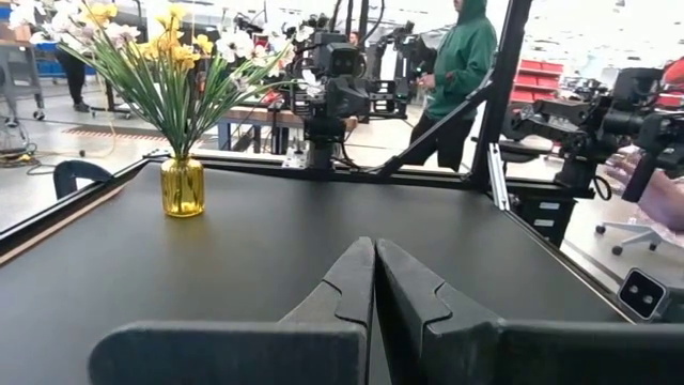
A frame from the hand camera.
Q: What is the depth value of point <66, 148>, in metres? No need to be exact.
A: 3.55 m
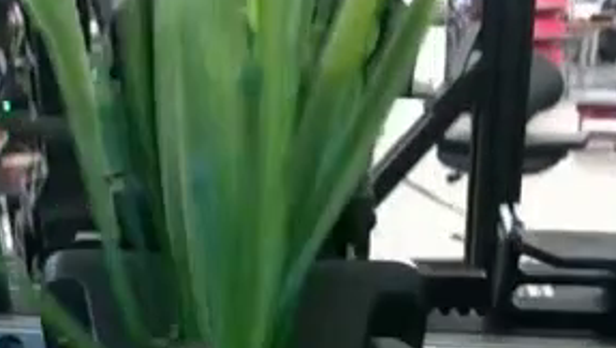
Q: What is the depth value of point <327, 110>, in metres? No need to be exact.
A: 0.11 m
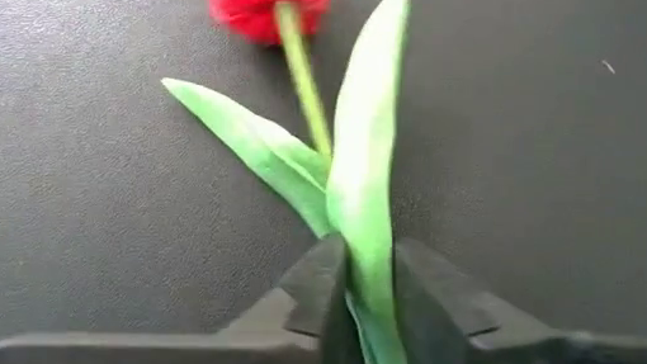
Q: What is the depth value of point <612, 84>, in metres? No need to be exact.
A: 0.12 m
